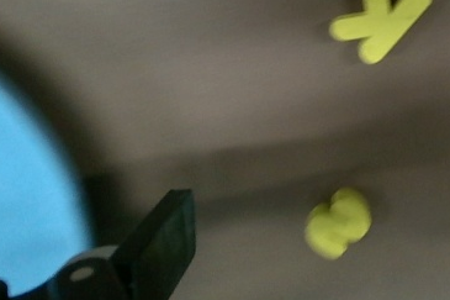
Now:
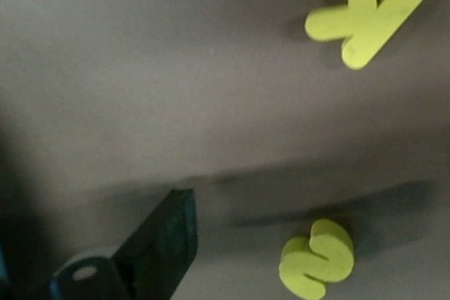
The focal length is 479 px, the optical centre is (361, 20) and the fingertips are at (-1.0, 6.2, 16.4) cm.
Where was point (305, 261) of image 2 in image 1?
[327, 224]
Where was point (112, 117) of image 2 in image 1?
[174, 101]
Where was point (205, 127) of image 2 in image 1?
[249, 110]
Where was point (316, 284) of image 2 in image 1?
[336, 243]
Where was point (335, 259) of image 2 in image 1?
[353, 223]
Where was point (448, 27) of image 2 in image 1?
[448, 29]
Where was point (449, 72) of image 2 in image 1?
[448, 66]
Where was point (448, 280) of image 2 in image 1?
[449, 243]
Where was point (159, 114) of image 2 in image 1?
[212, 99]
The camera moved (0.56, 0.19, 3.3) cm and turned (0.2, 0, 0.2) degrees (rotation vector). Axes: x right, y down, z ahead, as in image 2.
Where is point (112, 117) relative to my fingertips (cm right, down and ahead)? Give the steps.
Match in image 1: (174, 101)
Lens distortion: small
With the camera's turn undone = (174, 101) rotated by (-0.2, 0, -0.2) degrees = (174, 103)
Disparity in x = 174 - 112 = 62 px
Pixels from centre = 174 - 361 = -187 px
Depth = (focal length × move right - pixels from centre × move ahead) / disparity = (479 × 0.56 - (-187) × 3.3) / 62 = (268.24 - (-617.1)) / 62 = 885.34 / 62 = 14.3 cm
Right of the camera = (x - centre x) × depth / focal length = (112 - 361) × 14.3 / 479 = -7.4 cm
Down from the camera = (y - centre y) × depth / focal length = (117 - 20) × 14.3 / 479 = 2.9 cm
Offset = (right, down, depth) - fingertips = (-7.4, 2.9, 14.3) - (-1.0, 6.2, 16.4) = (-6.4, -3.3, -2.1) cm
Is that point where the fingertips would close? no
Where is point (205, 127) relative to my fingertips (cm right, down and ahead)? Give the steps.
Match in image 1: (249, 110)
Lens distortion: small
With the camera's turn undone = (249, 110) rotated by (-0.2, 0, -0.2) degrees = (249, 112)
Disparity in x = 249 - 205 = 44 px
Pixels from centre = 249 - 361 = -112 px
Depth = (focal length × move right - pixels from centre × move ahead) / disparity = (479 × 0.56 - (-112) × 3.3) / 44 = (268.24 - (-369.6)) / 44 = 637.84 / 44 = 14.5 cm
Right of the camera = (x - centre x) × depth / focal length = (205 - 361) × 14.5 / 479 = -4.7 cm
Down from the camera = (y - centre y) × depth / focal length = (127 - 20) × 14.5 / 479 = 3.2 cm
Offset = (right, down, depth) - fingertips = (-4.7, 3.2, 14.5) - (-1.0, 6.2, 16.4) = (-3.7, -3.0, -1.9) cm
Is that point where the fingertips would close? no
